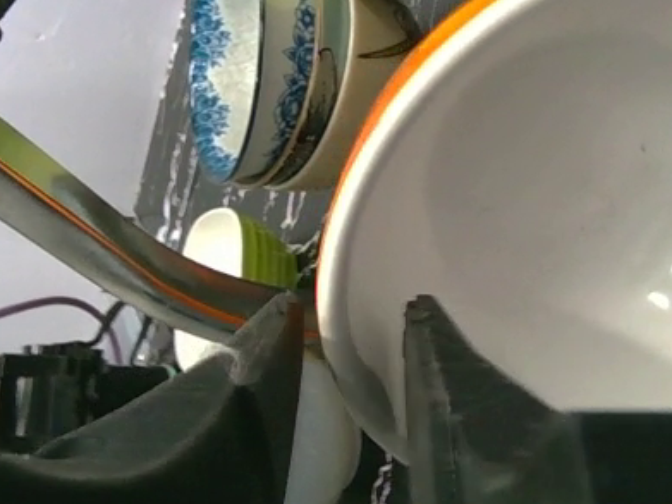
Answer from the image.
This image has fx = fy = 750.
Is pixel [287, 203] further back in the scene than pixel [648, 389]? (Y/N)
=> Y.
Give the depth of pixel [490, 262] relative to the camera. Report lengths in metres.
=> Pixel [490, 262] sits 0.158 metres from the camera.
which one is more distant pixel [624, 164] or pixel [117, 162]
=> In terms of distance to the camera, between pixel [624, 164] and pixel [117, 162] the larger belongs to pixel [117, 162].
How far is pixel [287, 203] from pixel [626, 398] (metres)?
=> Taking depth into account, pixel [287, 203] and pixel [626, 398] are 0.344 metres apart.
Measure how much further back pixel [626, 398] is relative to pixel [458, 88]. Report lengths in metres.
=> The distance from the camera to pixel [626, 398] minus the distance to pixel [458, 88] comes out to 0.048 metres.
